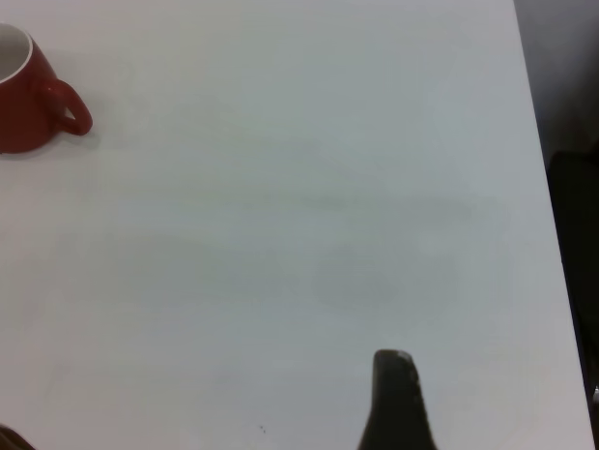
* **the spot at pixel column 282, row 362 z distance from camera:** 47 cm.
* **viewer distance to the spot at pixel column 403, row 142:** 57 cm.
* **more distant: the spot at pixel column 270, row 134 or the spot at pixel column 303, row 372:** The spot at pixel column 270, row 134.
